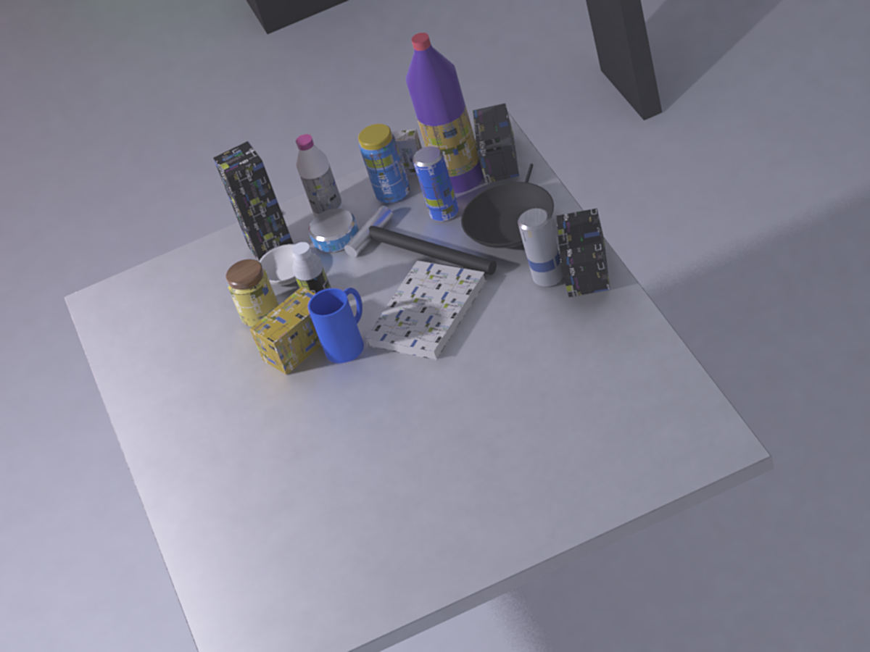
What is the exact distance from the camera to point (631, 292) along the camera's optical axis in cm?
319.3

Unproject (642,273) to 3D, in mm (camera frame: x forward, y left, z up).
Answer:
(4405, -468, 118)

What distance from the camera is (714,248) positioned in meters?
4.410

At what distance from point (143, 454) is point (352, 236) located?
55.5 centimetres

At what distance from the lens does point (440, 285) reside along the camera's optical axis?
129.26 inches

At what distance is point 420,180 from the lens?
3380 millimetres

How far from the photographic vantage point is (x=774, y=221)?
442.8cm

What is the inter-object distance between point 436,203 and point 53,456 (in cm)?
143.1

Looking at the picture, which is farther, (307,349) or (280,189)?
(280,189)

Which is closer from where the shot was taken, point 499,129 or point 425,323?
point 425,323

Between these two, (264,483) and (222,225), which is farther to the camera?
(222,225)

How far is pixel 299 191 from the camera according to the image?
4.913 metres

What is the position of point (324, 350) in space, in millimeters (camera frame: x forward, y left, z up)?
(3234, 183, -40)

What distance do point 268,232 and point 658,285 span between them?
4.049ft

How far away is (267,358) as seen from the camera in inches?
128.23

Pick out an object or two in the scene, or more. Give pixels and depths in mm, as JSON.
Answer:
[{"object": "jar", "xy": [251, 290], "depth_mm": 3284}, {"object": "bottle", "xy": [317, 177], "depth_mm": 3445}]

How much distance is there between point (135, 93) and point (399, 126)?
84.6cm

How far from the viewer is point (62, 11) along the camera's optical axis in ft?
19.050
